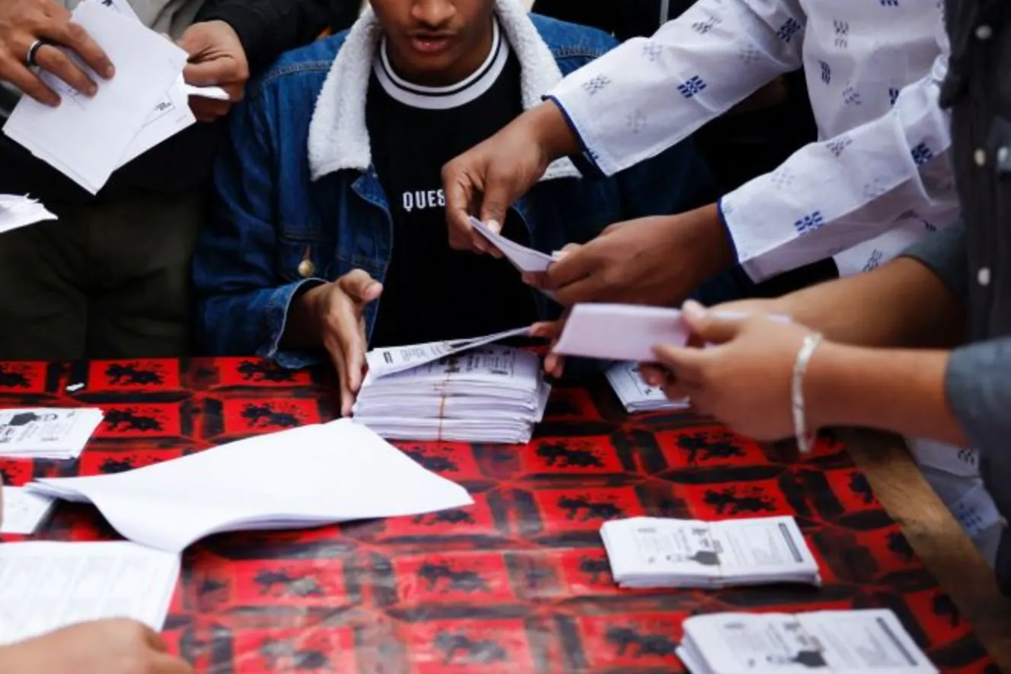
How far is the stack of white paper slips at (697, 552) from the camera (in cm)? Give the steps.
Edge pixels: (606, 554), (812, 551)
Actual size ≈ 21.5 cm
Size in the image = √((812 - 606)² + (554 - 551)²) = 206 px
Focal length ≈ 1910 px
Distance from the camera = focal length × actual size / size in the image = 1910 × 21.5 / 206 = 199.3 cm
